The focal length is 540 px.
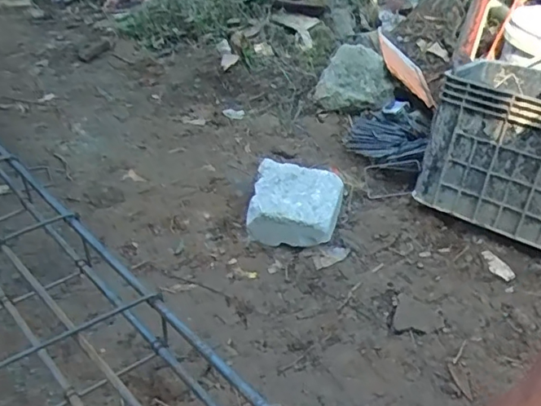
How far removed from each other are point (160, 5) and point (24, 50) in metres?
0.68

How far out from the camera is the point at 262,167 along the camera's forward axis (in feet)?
4.16

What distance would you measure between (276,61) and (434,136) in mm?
1083

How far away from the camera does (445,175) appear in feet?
3.92

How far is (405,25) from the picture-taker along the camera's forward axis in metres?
2.59

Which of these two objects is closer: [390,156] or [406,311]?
[406,311]

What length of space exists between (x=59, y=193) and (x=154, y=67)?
86.5cm

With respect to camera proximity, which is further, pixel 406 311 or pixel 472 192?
pixel 472 192

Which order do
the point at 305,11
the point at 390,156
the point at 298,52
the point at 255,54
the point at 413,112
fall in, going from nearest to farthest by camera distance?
1. the point at 390,156
2. the point at 413,112
3. the point at 255,54
4. the point at 298,52
5. the point at 305,11

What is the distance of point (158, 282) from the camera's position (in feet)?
3.46

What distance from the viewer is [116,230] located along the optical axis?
1185 millimetres

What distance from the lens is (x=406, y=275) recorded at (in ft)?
3.53

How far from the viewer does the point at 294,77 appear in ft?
6.34

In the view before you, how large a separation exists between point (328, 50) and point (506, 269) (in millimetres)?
1509

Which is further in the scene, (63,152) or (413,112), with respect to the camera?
(413,112)

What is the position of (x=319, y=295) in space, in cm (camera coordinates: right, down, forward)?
(9.4, 17.6, 101.6)

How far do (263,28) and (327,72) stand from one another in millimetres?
753

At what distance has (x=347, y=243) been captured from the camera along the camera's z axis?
1156 mm

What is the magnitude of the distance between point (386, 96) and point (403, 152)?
41.0cm

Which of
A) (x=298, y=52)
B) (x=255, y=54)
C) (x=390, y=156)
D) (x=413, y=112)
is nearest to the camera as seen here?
(x=390, y=156)

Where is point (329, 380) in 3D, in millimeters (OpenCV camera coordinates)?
(93, 278, 836)

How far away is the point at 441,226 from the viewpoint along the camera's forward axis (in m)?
1.23

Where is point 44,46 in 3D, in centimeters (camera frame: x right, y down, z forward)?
(-92.4, -63.9, 223.9)
